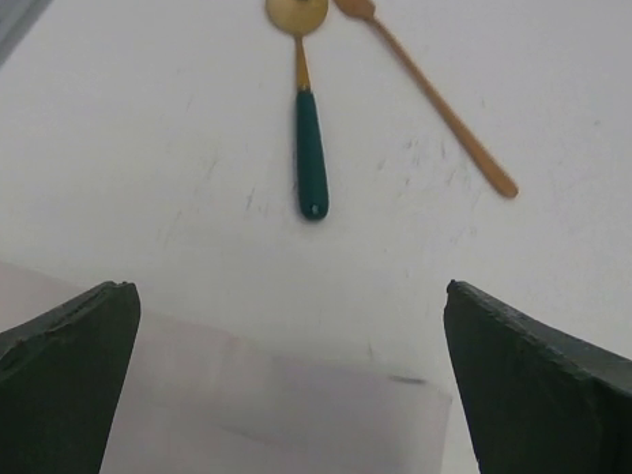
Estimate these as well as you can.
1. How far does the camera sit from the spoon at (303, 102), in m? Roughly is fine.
0.30 meters.
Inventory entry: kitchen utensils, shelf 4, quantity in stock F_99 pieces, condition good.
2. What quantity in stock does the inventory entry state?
F_99 pieces
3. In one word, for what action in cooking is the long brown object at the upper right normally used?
Stirring
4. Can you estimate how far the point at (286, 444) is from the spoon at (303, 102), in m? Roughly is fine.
0.18 meters.
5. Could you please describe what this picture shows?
Two long-handled utensils lie on a white surface near a pale pinkish-grey sheet, with two dark gripper fingers at the lower edges of the view.
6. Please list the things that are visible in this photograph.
Two spoons, a pale flat sheet, dark gripper fingers
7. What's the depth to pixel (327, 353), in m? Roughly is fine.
0.24 meters.
